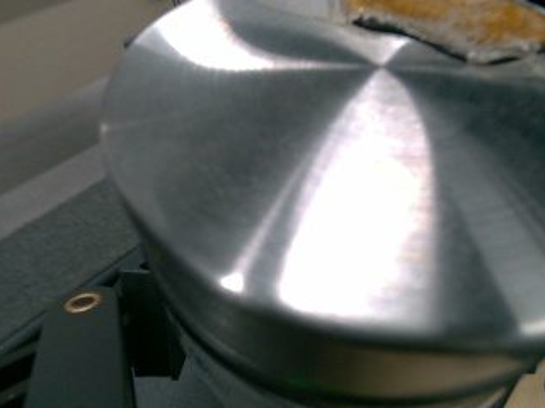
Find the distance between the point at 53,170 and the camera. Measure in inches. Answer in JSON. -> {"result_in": 60.6}
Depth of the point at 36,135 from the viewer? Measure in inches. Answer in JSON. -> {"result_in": 65.9}
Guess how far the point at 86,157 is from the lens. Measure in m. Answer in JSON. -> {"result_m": 1.578}
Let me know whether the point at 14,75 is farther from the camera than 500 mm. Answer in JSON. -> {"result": true}
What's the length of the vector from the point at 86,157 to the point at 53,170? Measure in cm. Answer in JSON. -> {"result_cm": 13.4}
